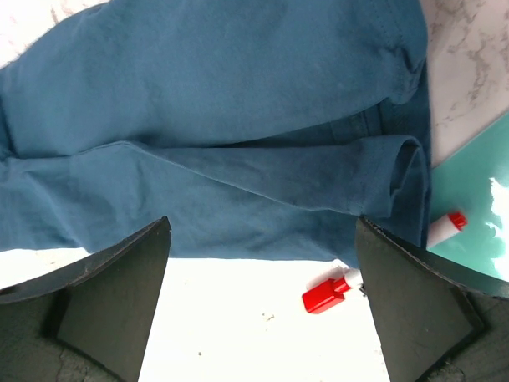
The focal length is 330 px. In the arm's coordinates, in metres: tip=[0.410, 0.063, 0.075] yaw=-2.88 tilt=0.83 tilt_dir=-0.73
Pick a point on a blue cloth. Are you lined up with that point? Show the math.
Blue cloth: at (251, 112)
Going straight down, the gripper lands at: (291, 211)
Gap right in the picture ≈ -0.040 m
Gap up in the picture ≈ 0.052 m
Picture right, in the arm's axes = (cos(yaw), sin(yaw)) = (cos(-2.88), sin(-2.88)) = (-0.966, -0.259)
Picture up, in the arm's axes = (-sin(yaw), cos(yaw)) = (0.259, -0.966)
Move = gap right × picture right + gap up × picture up = -0.040 × (-0.966, -0.259) + 0.052 × (0.259, -0.966) = (0.052, -0.040) m
Target = tip + move = (0.410, 0.063) + (0.052, -0.040) = (0.462, 0.023) m
Distance to move = √(0.052² + (-0.040)²) = 0.066 m
Lined up (within 0.02 m)? 0.066 ≥ 0.02, so no
